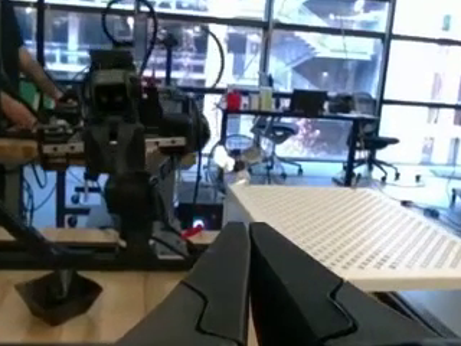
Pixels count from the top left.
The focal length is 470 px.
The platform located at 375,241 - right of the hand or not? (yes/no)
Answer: yes
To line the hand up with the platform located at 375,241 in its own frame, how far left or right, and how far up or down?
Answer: right: 6.4 inches, then down: 7.8 inches
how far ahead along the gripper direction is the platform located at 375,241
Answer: about 13.7 inches
